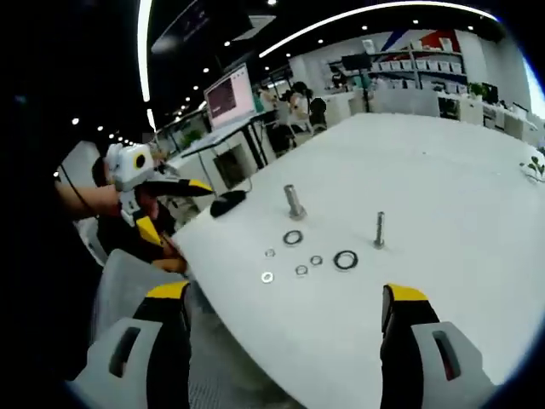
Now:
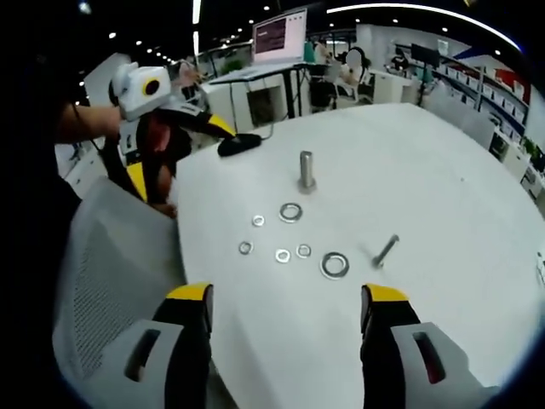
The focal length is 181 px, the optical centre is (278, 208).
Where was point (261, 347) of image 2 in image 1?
[313, 348]
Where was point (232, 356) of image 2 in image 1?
[291, 368]
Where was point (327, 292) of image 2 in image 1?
[349, 282]
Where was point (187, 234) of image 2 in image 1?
[210, 286]
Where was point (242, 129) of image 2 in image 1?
[219, 195]
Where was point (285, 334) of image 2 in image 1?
[330, 328]
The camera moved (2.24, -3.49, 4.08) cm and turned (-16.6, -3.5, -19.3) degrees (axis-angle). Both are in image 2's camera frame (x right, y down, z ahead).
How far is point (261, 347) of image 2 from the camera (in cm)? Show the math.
Match in image 1: (313, 348)
Lens distortion: too large to triangulate
Estimated depth ≈ 14.9 cm
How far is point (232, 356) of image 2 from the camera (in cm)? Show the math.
Match in image 1: (291, 368)
Lens distortion: too large to triangulate
Estimated depth ≈ 14.2 cm
